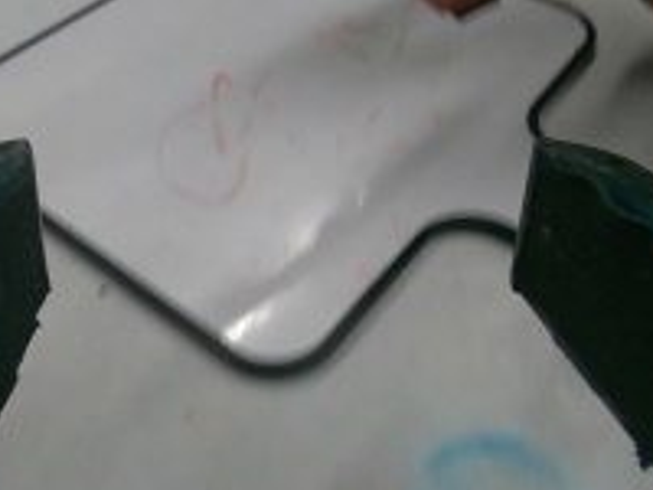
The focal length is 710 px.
Distance, the spot at (285, 328) to the spot at (465, 302)? I need it in cm.

5 cm

Tell me the distance from the viewpoint to the spot at (373, 468). I need it in cm.

16 cm

Estimate how far the spot at (269, 426) lies from the spot at (256, 468) in the physical scene. I need it in cm.

1 cm

Which is nearer to the camera, would you say: the spot at (256, 468) or the spot at (465, 302)?

the spot at (256, 468)

